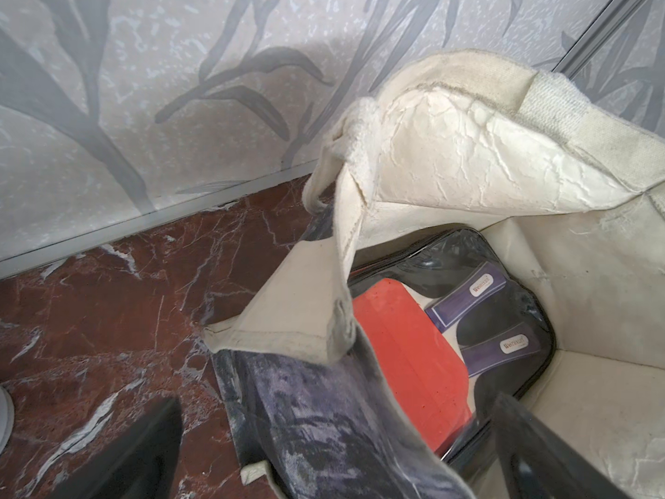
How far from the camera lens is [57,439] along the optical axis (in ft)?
1.060

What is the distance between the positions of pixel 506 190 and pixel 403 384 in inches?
6.98

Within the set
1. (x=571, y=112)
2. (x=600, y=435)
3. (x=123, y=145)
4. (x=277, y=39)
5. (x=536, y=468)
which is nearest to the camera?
(x=536, y=468)

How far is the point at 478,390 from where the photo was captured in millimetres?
304

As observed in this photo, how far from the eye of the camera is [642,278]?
238 millimetres

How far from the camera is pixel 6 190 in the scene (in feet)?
1.039

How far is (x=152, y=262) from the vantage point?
39.9 centimetres

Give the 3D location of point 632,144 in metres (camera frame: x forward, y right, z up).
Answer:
(0.195, 0.192, 0.063)

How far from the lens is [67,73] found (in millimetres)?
256

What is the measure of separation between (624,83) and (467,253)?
534 mm

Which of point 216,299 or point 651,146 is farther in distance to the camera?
point 216,299

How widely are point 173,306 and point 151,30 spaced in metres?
0.271

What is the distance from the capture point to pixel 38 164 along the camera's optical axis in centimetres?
30.9

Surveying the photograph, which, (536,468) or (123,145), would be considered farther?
(123,145)

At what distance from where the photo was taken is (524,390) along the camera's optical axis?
309mm

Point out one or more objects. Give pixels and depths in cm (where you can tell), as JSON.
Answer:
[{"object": "red paddle", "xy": [409, 360], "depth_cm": 29.5}, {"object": "clear-fronted black case", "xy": [515, 317]}]

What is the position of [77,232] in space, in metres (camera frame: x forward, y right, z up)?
(0.404, -0.327, 0.021)

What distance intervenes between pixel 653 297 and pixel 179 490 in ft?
1.473
